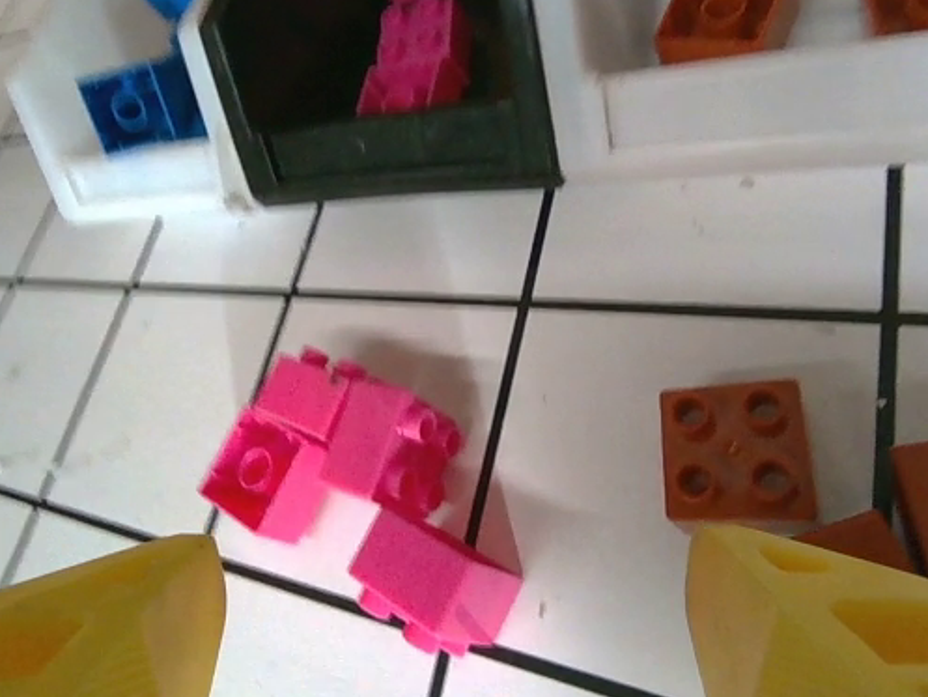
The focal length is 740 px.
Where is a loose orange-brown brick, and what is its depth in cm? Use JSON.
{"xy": [742, 449], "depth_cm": 16.7}
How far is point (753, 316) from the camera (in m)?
0.199
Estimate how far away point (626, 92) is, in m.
0.192
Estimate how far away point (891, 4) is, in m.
0.193
